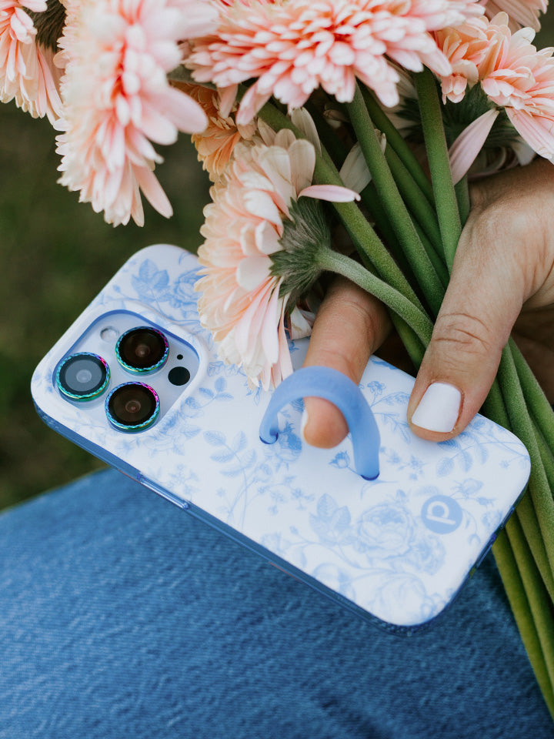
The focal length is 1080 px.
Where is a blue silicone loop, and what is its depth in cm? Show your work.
Position in the image: (341, 399)
Edges: (281, 382), (379, 443)
Span in the image = sqrt((379 - 281)^2 + (443 - 382)^2) = 115 px
Real span ≈ 3.4 cm
Depth = focal length * real span / span in the image = 1080 * 3.4 / 115 = 31.9 cm
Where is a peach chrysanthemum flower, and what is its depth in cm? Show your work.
Position in the image: (255, 254)
Edges: (251, 383), (278, 132)
Span in the image = sqrt((278 - 251)^2 + (383 - 132)^2) = 252 px
Real span ≈ 7.3 cm
Depth = focal length * real span / span in the image = 1080 * 7.3 / 252 = 31.3 cm
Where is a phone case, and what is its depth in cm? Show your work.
Position in the image: (293, 479)
Edges: (62, 337), (478, 560)
Span in the image = sqrt((478 - 62)^2 + (560 - 337)^2) = 472 px
Real span ≈ 15.2 cm
Depth = focal length * real span / span in the image = 1080 * 15.2 / 472 = 34.8 cm
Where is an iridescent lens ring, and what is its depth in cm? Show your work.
Position in the image: (132, 406)
Edges: (105, 412), (158, 401)
Span in the image = sqrt((158 - 105)^2 + (412 - 401)^2) = 54 px
Real span ≈ 1.8 cm
Depth = focal length * real span / span in the image = 1080 * 1.8 / 54 = 36.0 cm
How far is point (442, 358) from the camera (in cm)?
33.3
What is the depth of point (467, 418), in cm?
34.0
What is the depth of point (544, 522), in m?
0.341
